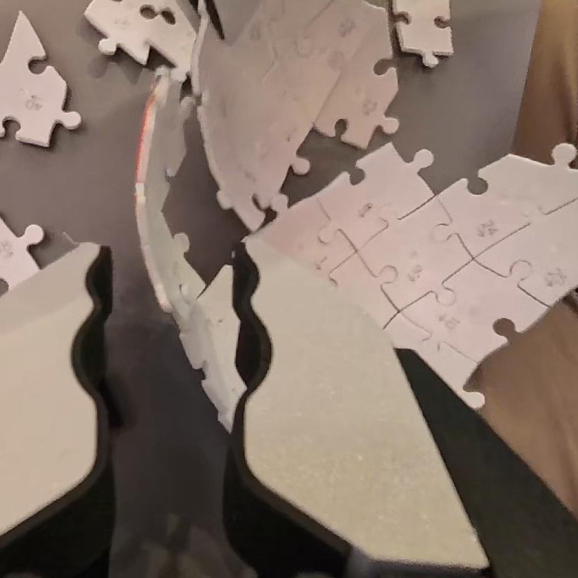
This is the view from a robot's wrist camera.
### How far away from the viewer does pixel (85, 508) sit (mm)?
66 mm

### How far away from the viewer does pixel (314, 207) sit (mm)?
185 mm

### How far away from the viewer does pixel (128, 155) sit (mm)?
172 mm

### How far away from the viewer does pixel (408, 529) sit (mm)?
69 mm

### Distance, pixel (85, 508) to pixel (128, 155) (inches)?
5.2 in

